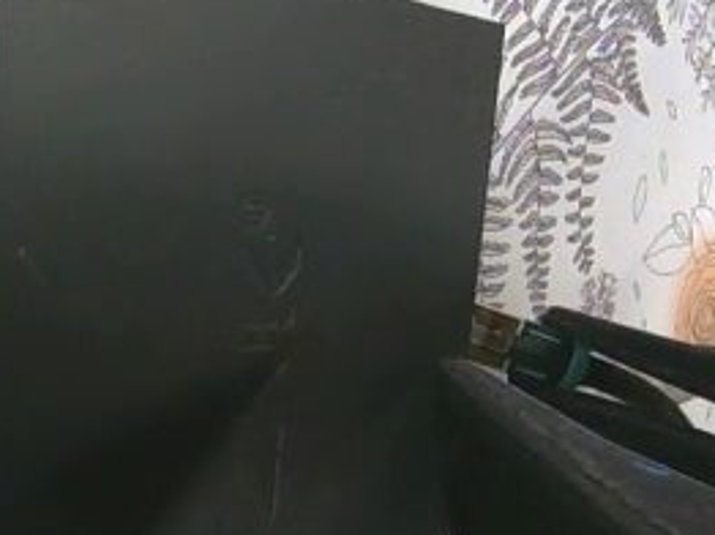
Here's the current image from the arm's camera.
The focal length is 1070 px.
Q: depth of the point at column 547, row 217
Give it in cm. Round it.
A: The point at column 547, row 217 sits about 26 cm away.
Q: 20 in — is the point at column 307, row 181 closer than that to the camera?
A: Yes.
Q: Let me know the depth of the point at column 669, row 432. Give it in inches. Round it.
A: 8 in from the camera.
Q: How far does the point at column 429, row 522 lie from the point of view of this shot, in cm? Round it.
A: Depth: 20 cm.
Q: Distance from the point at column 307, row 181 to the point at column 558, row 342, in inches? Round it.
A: Looks like 3 in.
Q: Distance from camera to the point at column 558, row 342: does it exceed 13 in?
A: No.
